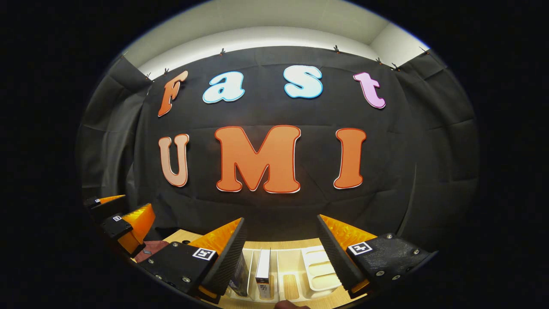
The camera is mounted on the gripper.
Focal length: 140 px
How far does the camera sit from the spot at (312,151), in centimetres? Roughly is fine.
about 52 cm

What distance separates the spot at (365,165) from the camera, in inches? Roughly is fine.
about 21 in

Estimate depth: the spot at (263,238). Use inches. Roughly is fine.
about 25 in

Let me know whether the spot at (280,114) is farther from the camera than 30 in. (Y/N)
N

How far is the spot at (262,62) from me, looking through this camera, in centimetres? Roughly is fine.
about 52 cm

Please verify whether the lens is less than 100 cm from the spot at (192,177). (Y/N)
Y

